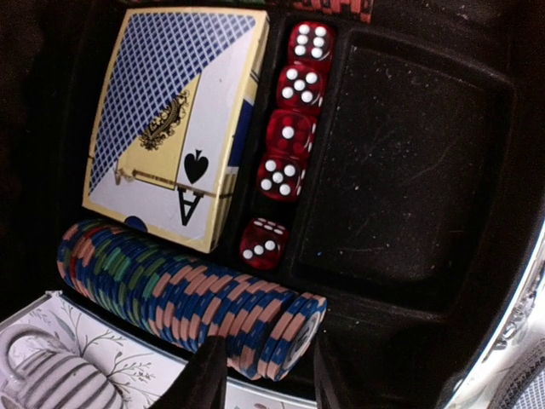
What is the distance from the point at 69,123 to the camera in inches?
3.92

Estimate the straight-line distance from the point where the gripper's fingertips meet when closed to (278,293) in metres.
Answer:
0.020

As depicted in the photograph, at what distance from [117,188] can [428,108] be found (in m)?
0.127

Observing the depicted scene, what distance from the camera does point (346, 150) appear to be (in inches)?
4.25

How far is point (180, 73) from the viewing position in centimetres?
9.5

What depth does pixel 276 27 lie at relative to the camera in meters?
0.093

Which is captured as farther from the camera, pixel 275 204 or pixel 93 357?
pixel 93 357

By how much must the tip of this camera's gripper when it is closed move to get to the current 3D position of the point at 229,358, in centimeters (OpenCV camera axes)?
(-1.5, 0.5, 0.0)

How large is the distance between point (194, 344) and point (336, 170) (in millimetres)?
86

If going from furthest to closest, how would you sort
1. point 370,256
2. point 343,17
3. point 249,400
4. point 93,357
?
point 93,357
point 249,400
point 370,256
point 343,17

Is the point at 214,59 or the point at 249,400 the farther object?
the point at 249,400

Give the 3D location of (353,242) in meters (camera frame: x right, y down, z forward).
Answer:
(0.034, 0.017, 0.114)

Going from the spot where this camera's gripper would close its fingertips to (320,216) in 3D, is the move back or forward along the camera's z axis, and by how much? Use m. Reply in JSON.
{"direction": "forward", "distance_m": 0.020}

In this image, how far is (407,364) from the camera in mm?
109

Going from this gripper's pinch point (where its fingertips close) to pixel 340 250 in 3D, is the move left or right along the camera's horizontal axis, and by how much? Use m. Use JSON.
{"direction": "right", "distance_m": 0.028}

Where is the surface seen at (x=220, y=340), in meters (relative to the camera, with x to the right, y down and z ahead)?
(-0.016, 0.046, 0.087)

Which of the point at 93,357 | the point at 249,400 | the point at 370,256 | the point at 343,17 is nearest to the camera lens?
the point at 343,17

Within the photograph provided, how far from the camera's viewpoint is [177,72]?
0.314ft

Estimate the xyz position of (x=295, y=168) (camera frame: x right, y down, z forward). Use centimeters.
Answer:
(0.9, -1.1, 10.0)

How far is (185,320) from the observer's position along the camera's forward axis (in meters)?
0.096

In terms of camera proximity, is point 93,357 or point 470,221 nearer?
point 470,221

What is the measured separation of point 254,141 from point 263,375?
0.285 ft

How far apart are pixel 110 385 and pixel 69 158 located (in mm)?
167

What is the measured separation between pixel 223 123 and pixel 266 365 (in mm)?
85

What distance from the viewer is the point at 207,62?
0.093m

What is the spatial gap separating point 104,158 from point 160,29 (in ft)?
0.188

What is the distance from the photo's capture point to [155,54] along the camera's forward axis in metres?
0.096
